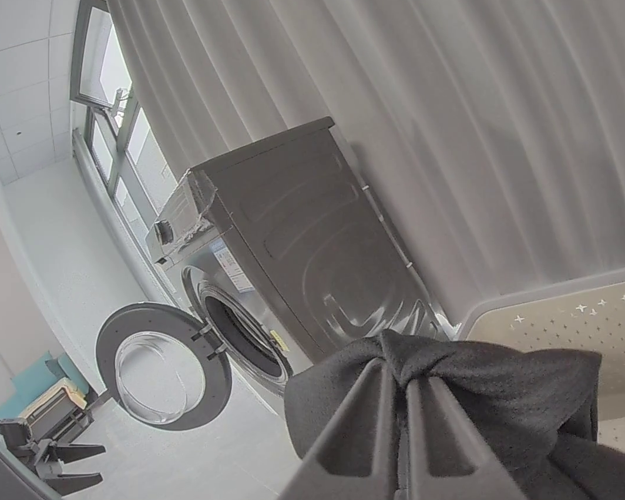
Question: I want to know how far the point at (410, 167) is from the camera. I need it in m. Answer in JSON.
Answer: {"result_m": 0.878}

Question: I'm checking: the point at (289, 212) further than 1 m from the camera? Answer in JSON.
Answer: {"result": false}

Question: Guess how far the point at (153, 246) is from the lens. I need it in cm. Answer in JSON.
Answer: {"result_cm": 92.2}

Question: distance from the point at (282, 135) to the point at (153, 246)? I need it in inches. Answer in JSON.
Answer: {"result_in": 21.8}

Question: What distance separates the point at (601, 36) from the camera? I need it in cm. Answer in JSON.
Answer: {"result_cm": 34.3}

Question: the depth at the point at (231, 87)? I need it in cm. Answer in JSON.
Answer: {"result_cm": 109.3}

